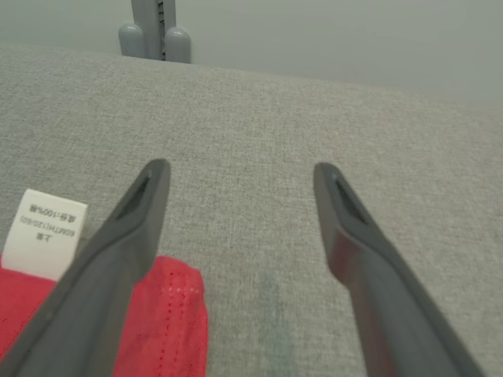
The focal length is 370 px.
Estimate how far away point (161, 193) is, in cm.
9.6
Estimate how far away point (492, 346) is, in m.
0.144
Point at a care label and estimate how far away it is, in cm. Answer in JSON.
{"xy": [49, 216], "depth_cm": 13.3}
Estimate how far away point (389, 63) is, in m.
0.542
